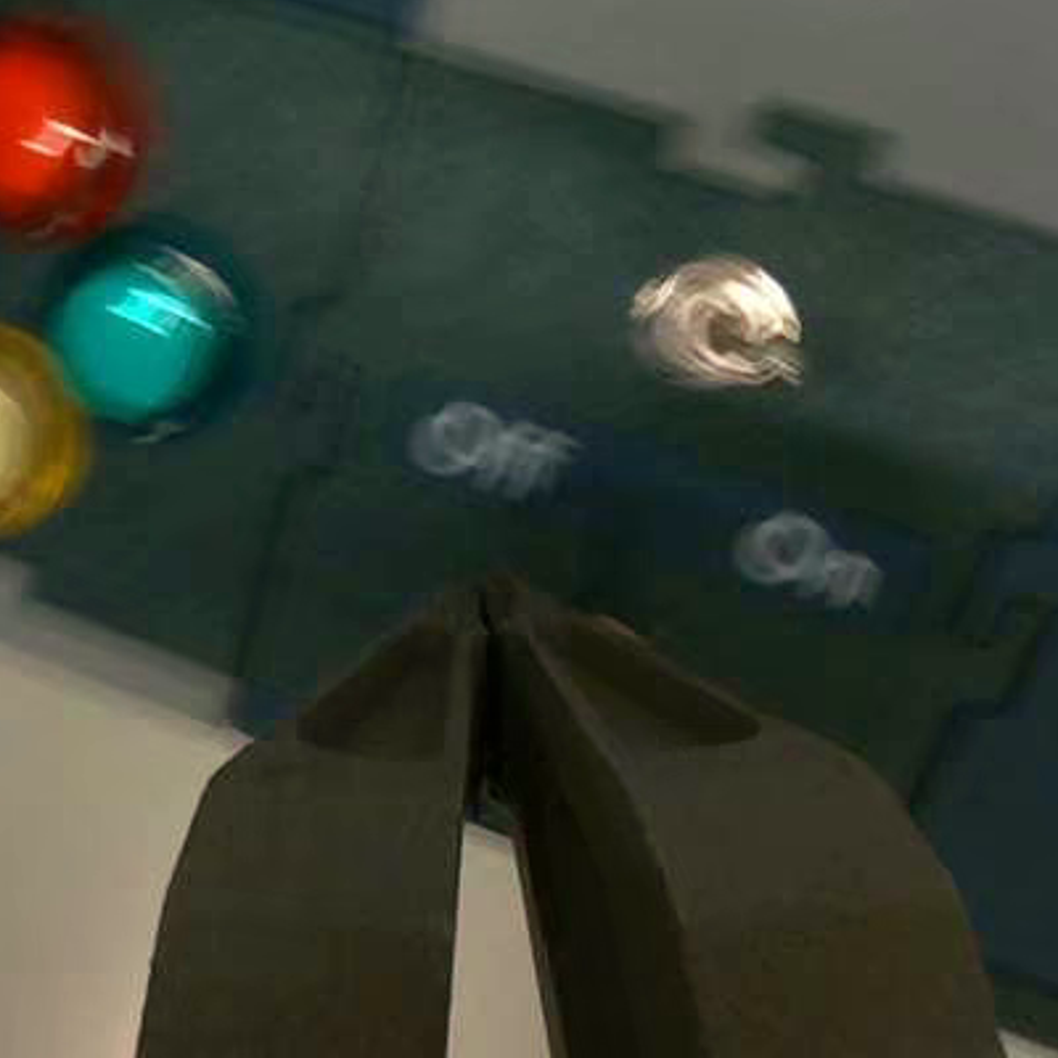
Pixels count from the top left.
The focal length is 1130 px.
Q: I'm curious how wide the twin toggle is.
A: 2.1 cm
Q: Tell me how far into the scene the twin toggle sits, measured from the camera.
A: 14.9 cm
